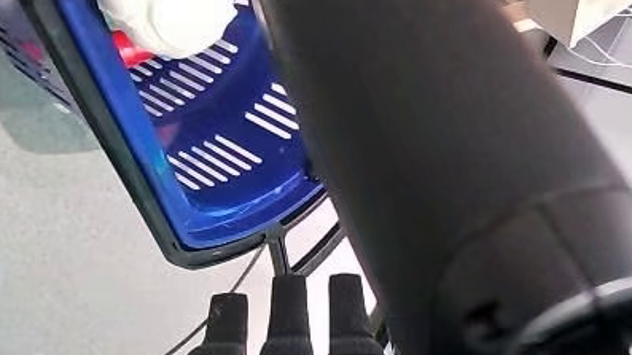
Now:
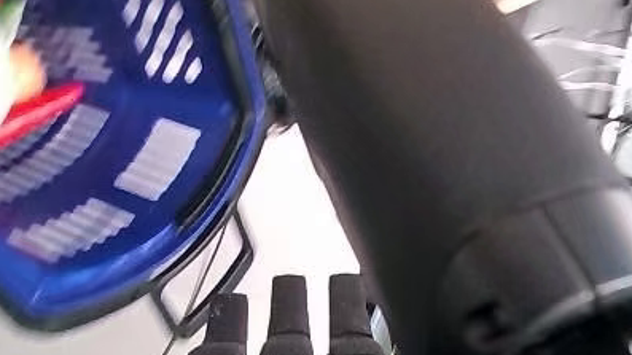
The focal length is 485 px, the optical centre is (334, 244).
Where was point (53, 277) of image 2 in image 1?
[196, 209]
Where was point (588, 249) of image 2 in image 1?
on the gripper
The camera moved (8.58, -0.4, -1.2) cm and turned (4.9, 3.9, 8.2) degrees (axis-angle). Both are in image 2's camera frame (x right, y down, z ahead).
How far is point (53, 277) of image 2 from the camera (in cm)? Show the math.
Same point in image 1: (196, 209)
Lens distortion: small
Without the rotation = (196, 209) rotated by (-4.9, -3.9, -8.2) degrees = (159, 273)
Parallax in x = 159 - 53 = 106 px
Pixels from centre = 159 - 334 = -175 px
Depth = (focal length * move right - pixels from centre * move ahead) / parallax = (485 * 8.58 - (-175) * (-1.2)) / 106 = (4161.3 - 210) / 106 = 3951.3 / 106 = 37.3 cm
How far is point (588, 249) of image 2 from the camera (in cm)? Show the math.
Same point in image 1: it moves with the camera, so can't triangulate
Depth by eye ≈ 5.3 cm
